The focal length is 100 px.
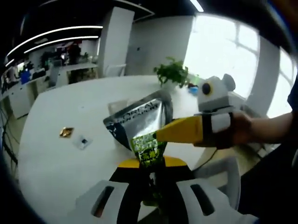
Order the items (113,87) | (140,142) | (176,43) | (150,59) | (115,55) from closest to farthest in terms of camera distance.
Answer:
(140,142), (113,87), (176,43), (115,55), (150,59)

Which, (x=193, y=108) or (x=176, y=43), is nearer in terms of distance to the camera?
(x=193, y=108)

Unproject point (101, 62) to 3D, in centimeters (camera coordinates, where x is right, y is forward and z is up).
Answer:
(-146.9, 238.9, 143.1)

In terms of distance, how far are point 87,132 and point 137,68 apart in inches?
133.02

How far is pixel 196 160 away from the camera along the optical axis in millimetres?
331

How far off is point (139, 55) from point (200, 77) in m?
2.185

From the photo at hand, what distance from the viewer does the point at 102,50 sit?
2.197m

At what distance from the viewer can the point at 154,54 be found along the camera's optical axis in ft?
8.822

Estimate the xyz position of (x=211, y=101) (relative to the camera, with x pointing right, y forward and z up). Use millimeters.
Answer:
(111, 158, 19)

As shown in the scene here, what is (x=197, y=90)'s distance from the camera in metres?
1.102

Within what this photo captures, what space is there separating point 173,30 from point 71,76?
350.1 cm

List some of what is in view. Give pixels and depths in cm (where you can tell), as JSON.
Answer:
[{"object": "potted plant", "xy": [172, 72], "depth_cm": 87.7}, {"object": "gold sachet", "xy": [66, 132]}, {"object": "white table", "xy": [51, 163]}, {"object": "small clear packet", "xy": [82, 141]}]

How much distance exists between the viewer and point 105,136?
1.195 ft

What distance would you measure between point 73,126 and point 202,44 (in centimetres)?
264.5

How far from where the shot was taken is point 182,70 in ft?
3.023

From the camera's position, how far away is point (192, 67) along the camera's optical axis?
210.3 cm

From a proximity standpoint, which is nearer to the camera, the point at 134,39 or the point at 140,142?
the point at 140,142

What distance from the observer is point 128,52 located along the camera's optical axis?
3.280 metres
